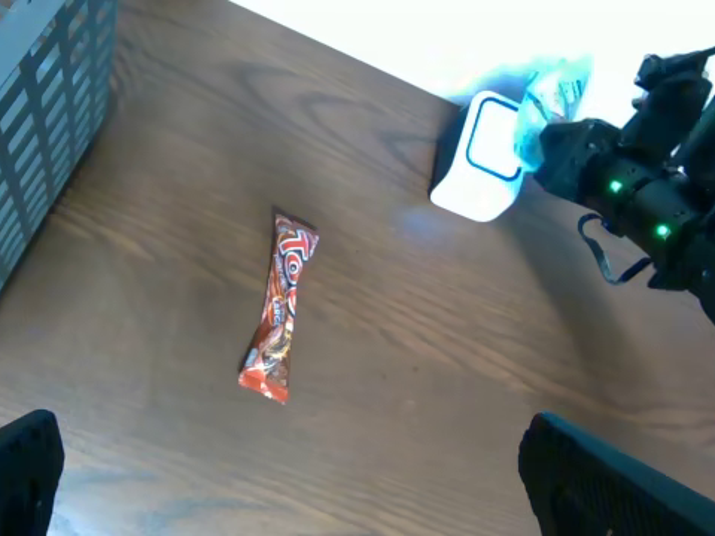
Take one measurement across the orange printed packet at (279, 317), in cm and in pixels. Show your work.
True size ≈ 17.2 cm
Endpoints: (262, 392), (301, 224)
Apparent size = √((301 − 262)² + (392 − 224)²) = 172 px
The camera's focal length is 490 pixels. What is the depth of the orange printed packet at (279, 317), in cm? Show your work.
Depth = focal length × true size / apparent size = 490 × 17.2 / 172 = 49.0 cm
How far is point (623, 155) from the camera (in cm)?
38.2
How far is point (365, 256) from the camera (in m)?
0.539
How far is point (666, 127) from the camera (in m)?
0.366
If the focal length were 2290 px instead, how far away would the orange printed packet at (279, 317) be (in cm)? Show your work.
Depth = focal length × true size / apparent size = 2290 × 17.2 / 172 = 229.0 cm
